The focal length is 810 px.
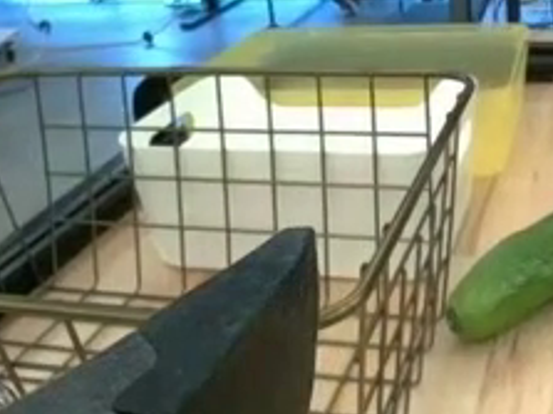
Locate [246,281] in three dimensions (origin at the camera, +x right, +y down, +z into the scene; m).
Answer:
(-0.003, 0.008, 0.091)

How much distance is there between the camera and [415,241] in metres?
0.298

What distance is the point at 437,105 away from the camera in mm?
518

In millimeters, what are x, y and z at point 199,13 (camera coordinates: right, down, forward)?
(-376, -976, 4079)

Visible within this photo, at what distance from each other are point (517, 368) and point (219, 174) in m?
0.189

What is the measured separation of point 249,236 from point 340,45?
1.090 ft

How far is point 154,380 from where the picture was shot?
0.228 ft

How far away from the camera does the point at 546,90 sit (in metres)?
0.691

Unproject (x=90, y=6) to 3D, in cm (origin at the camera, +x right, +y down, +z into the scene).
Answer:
(-98.7, -109.1, 445.9)

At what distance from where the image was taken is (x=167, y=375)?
7.0 centimetres

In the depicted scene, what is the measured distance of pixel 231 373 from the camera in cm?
7.4

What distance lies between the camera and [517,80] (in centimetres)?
57.0

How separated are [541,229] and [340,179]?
0.358ft

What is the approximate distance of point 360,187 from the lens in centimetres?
42.1

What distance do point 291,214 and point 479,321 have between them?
0.123 metres

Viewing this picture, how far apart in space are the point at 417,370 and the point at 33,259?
0.809 ft

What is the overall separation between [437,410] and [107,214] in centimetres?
29.2

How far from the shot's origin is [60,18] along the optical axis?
4.322 m
